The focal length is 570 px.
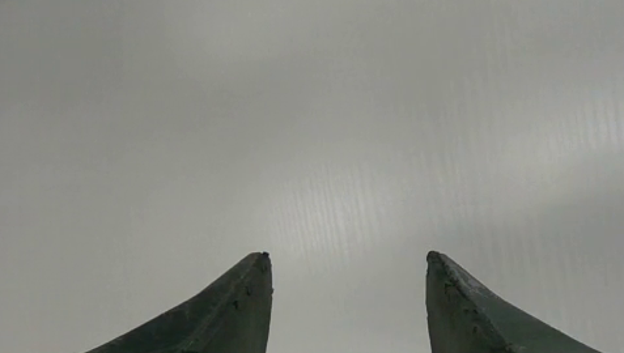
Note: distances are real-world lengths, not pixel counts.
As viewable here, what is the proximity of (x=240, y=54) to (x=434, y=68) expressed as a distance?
0.379 feet

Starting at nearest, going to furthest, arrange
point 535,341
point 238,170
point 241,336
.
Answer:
point 535,341
point 241,336
point 238,170

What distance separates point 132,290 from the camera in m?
0.365

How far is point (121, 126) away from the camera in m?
0.370

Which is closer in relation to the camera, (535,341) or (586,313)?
(535,341)

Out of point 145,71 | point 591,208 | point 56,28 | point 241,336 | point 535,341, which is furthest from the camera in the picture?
point 56,28

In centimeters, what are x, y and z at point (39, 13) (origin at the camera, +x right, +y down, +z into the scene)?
(-18.8, -11.3, 40.5)

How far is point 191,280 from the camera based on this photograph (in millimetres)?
344

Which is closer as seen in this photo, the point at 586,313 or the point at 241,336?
the point at 241,336

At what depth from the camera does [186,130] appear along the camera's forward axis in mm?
346

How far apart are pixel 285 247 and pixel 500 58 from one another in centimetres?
15.0

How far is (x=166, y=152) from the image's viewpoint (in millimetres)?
353

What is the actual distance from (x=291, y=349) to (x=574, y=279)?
15.3cm

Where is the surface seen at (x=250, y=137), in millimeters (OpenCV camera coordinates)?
(-34, -22, 325)

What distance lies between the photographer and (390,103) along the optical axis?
0.939 feet

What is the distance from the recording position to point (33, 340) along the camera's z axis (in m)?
0.407

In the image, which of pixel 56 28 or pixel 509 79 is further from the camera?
pixel 56 28

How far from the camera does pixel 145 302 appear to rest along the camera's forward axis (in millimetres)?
360

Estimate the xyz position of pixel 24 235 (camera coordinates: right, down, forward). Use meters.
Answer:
(-0.201, 0.042, 0.411)

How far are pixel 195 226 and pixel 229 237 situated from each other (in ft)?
0.081

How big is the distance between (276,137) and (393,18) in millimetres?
90

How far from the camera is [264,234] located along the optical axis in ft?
1.052

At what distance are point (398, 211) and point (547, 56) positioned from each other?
10.2cm
